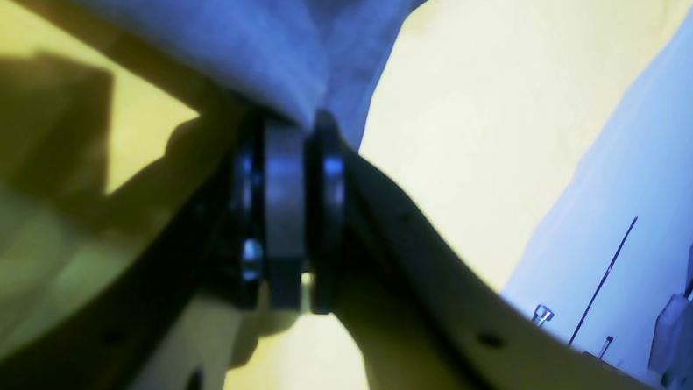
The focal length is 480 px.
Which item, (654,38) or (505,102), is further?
(654,38)

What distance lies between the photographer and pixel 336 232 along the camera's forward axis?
0.090m

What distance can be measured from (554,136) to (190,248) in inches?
8.82

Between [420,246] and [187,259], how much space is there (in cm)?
3.6

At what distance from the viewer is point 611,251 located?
0.403 meters

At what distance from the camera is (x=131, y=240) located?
109mm

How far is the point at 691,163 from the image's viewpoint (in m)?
0.475

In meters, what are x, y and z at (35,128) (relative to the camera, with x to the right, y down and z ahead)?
(-0.062, -0.013, 0.089)

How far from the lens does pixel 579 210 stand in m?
0.323

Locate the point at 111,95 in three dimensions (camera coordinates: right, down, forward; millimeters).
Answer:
(-50, -21, 96)

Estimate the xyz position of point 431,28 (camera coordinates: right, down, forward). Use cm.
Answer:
(2.7, -5.4, 15.7)

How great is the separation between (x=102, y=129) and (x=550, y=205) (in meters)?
0.250

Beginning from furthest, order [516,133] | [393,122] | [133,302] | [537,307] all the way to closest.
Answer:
[537,307] > [516,133] > [393,122] > [133,302]

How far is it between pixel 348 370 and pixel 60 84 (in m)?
0.158

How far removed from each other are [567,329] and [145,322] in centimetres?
39.8

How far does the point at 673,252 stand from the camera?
0.542 metres

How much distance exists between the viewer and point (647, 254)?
48.1cm

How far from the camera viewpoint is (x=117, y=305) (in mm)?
62

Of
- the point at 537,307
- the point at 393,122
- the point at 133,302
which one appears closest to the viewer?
the point at 133,302

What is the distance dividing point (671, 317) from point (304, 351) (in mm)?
585

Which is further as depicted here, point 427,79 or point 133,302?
point 427,79

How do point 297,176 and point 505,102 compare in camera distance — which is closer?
point 297,176

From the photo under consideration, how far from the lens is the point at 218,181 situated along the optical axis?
91mm
